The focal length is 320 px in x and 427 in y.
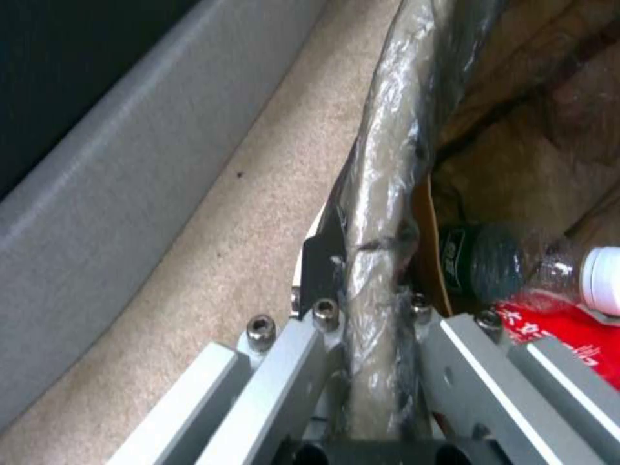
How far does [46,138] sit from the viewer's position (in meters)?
0.33

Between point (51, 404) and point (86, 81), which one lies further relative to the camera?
point (51, 404)

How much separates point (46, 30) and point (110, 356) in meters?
0.30

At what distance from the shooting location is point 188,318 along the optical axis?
42.2 centimetres

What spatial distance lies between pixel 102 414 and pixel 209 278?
0.599 ft

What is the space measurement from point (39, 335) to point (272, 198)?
0.32 metres

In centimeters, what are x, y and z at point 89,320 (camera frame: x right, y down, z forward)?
(-29.7, 8.7, 41.9)

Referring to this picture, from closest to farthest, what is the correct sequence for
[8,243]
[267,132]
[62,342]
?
[8,243], [62,342], [267,132]

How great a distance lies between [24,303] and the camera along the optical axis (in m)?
0.35

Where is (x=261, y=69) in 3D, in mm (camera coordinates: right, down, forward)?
(-81, -211, 533)

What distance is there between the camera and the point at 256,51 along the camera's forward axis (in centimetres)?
50.5

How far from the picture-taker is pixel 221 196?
50.3cm

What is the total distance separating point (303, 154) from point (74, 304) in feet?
1.14

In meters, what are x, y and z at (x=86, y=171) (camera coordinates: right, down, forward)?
(-0.249, -0.053, 0.346)

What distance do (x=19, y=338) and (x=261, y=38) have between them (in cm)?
44.4

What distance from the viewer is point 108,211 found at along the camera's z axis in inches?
15.00

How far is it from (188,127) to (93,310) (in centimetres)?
22.4

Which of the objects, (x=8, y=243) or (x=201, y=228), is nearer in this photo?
(x=8, y=243)

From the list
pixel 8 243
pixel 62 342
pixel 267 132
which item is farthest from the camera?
pixel 267 132

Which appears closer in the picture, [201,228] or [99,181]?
[99,181]

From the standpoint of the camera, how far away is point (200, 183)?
1.611 feet

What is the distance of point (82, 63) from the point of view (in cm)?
33.2

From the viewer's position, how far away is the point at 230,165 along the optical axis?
52.8 cm
